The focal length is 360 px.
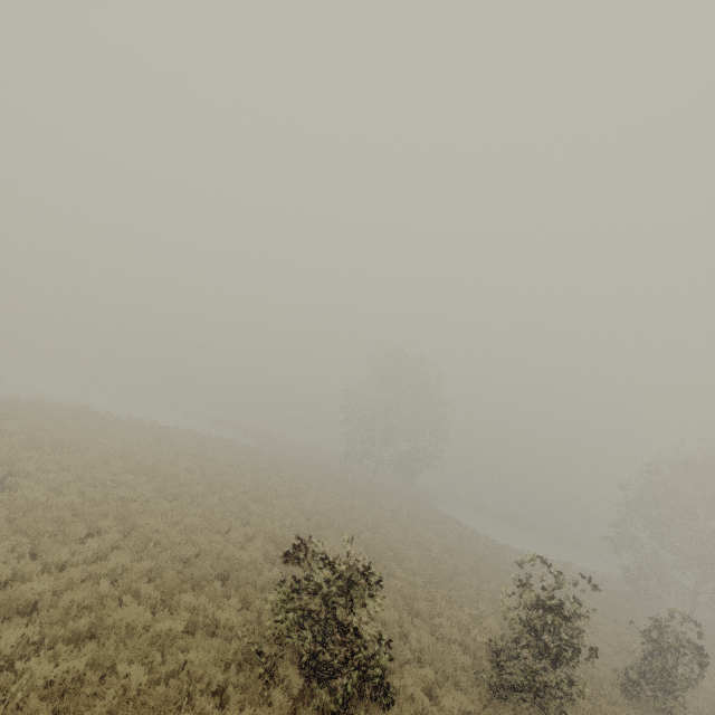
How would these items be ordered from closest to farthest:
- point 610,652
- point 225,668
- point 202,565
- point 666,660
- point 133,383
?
point 225,668 < point 202,565 < point 666,660 < point 610,652 < point 133,383

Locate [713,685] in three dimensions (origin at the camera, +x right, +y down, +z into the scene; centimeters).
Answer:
(1669, 1538, 1677)

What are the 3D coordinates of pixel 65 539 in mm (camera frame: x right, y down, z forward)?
(-7917, 4919, 9688)

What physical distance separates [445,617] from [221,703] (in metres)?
8.63

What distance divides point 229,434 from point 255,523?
30032mm

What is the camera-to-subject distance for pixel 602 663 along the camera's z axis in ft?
47.4

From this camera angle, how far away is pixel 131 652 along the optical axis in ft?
23.3

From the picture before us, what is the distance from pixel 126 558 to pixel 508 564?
26371 millimetres

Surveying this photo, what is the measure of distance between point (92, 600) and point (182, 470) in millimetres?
11850

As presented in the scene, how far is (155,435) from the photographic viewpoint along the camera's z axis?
25438 millimetres

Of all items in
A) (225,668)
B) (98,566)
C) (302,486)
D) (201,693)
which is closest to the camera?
(201,693)

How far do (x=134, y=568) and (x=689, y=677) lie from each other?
17.5m

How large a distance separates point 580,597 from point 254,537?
23.2 m

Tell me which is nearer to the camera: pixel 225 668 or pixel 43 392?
pixel 225 668

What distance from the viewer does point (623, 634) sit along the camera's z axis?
63.5 feet

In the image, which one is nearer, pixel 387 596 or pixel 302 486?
pixel 387 596

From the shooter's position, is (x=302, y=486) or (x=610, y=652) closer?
(x=610, y=652)

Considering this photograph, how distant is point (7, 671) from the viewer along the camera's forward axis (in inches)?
222
